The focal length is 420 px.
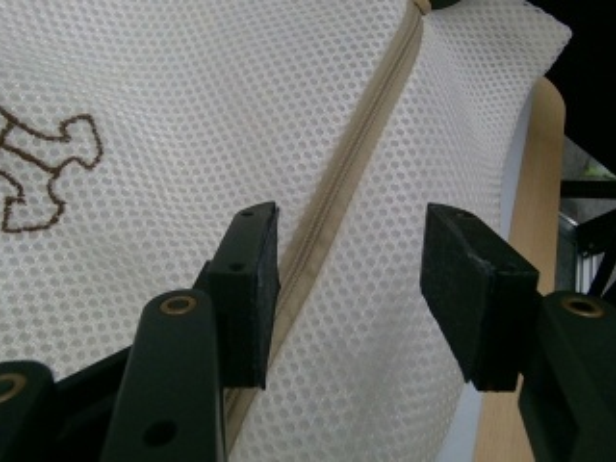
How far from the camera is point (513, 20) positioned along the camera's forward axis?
0.684 feet

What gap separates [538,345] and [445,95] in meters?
0.144

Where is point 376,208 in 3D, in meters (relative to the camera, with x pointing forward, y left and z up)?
(0.144, -0.024, 0.008)

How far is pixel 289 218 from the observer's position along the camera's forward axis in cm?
14.7

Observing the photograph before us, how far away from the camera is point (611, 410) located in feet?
0.165

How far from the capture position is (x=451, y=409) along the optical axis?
5.73 inches

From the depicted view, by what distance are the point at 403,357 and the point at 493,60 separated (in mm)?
161

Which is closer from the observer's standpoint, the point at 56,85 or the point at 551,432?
the point at 551,432

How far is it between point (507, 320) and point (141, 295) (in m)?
0.098

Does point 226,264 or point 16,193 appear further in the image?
point 16,193

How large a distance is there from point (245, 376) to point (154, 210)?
0.084 meters

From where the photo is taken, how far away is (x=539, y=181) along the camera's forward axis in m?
0.276

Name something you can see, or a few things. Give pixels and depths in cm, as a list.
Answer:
- brown embroidered outline drawing (8, 153): 13.4 cm
- zipper (335, 210): 13.9 cm

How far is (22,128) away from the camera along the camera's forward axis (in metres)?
0.137

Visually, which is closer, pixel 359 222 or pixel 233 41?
pixel 359 222

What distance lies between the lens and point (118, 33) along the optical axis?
0.172m

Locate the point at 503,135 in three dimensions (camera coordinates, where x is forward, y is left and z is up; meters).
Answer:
(0.204, -0.096, 0.047)

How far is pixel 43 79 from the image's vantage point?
14.6 cm
